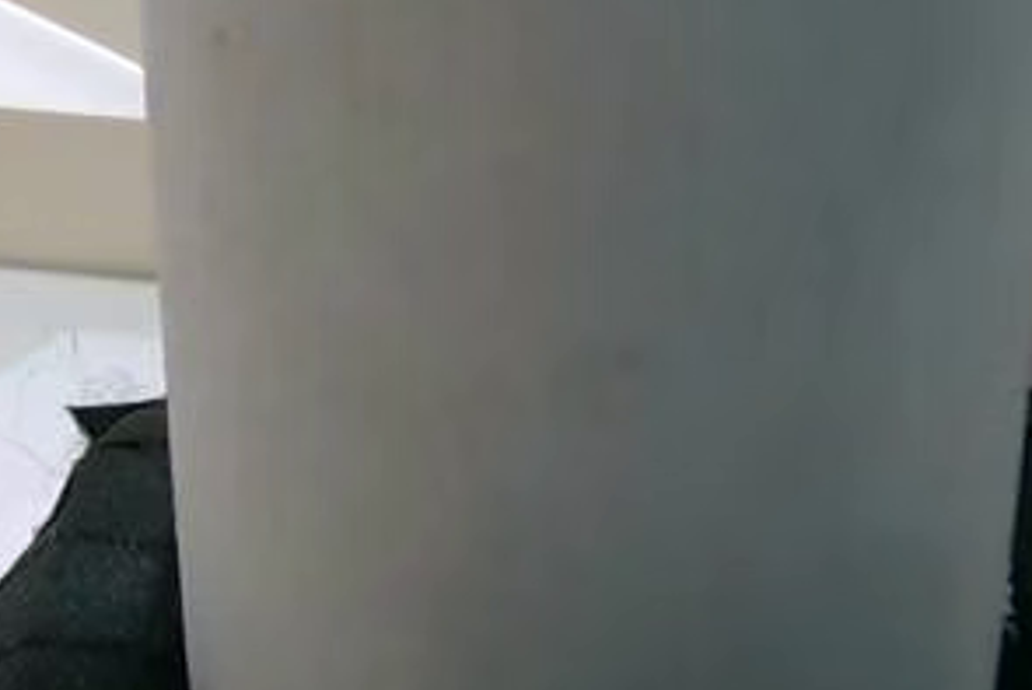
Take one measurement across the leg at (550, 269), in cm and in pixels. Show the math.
Actual size ≈ 3.5 cm
Edges: (162, 269), (1030, 269)
Size in the image = 1030 - 162 = 868 px
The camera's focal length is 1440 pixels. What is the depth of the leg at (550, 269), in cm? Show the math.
Distance = focal length × actual size / size in the image = 1440 × 3.5 / 868 = 5.8 cm
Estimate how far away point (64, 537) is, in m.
0.070
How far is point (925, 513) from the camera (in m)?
0.057
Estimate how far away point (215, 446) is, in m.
0.059
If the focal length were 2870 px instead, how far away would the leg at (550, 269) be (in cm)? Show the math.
Distance = focal length × actual size / size in the image = 2870 × 3.5 / 868 = 11.6 cm
